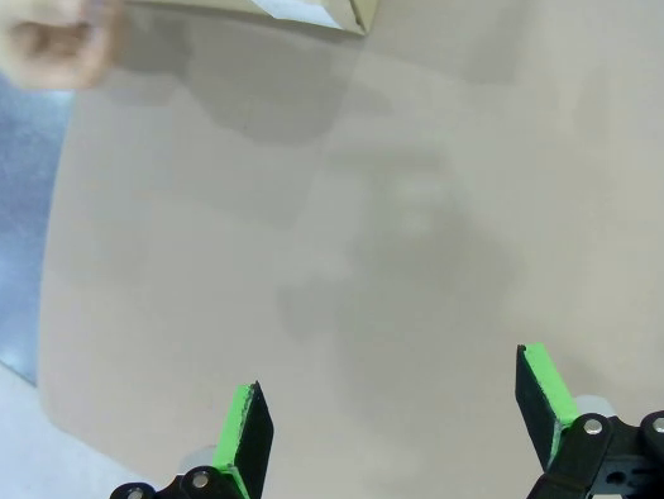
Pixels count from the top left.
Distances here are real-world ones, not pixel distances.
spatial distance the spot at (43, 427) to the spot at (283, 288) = 1872 millimeters
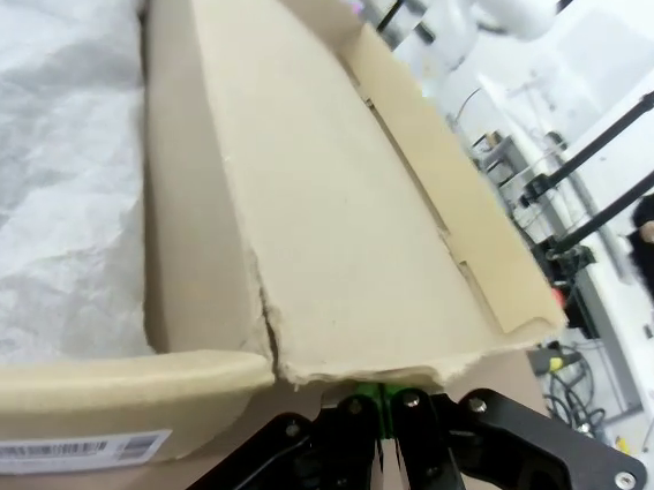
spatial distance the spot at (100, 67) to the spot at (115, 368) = 161 millimeters
